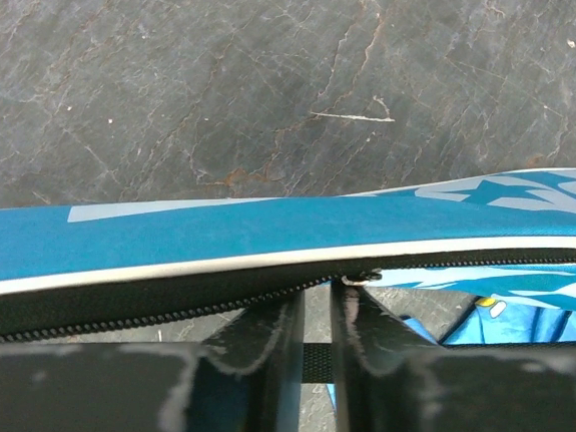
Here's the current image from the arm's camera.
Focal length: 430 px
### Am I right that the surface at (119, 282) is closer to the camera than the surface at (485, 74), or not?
Yes.

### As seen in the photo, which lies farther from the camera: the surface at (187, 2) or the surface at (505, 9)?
surface at (505, 9)

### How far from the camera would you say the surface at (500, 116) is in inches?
14.1

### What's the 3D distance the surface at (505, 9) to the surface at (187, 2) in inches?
10.7

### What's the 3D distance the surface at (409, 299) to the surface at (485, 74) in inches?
8.0

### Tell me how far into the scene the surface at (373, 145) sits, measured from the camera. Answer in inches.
13.1

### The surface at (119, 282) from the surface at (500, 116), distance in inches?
13.9

